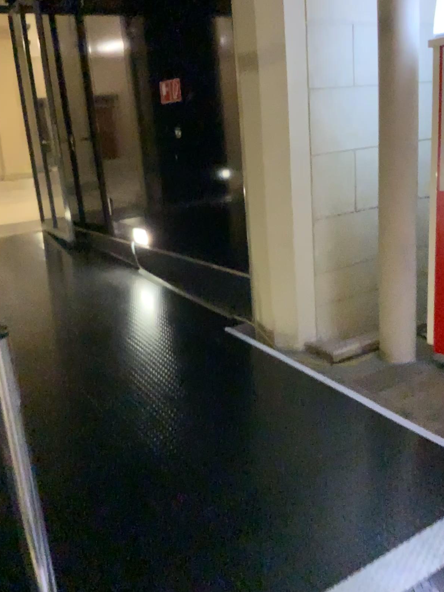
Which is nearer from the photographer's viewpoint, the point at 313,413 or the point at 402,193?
the point at 313,413

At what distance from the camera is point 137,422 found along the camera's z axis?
2942 millimetres

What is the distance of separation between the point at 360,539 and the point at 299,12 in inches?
112

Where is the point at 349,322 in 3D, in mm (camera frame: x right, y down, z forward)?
(889, 180, 4157)

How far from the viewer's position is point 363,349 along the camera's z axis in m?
3.93

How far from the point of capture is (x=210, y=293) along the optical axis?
14.2 feet

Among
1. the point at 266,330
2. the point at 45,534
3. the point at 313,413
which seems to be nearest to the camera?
the point at 45,534

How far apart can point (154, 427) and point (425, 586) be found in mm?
1411

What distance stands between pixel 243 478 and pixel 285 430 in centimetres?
41

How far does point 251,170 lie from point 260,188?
0.38 feet

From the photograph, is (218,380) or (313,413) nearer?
(313,413)

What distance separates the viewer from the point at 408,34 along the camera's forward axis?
3.15m

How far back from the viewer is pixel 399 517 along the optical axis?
223 cm

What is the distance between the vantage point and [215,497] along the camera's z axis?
2385mm

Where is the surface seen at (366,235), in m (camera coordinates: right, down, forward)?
(1.00, -0.42, 4.12)

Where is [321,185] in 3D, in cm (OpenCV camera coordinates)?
(64, -71, 380)

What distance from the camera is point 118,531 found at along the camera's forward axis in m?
2.22

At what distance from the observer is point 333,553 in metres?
2.07

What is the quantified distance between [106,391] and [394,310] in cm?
173

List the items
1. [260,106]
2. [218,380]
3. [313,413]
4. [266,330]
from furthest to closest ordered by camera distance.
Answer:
[266,330]
[260,106]
[218,380]
[313,413]

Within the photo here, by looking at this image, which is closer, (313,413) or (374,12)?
(313,413)

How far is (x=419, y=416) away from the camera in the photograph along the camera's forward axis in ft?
9.82

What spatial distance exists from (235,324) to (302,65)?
1.75 metres
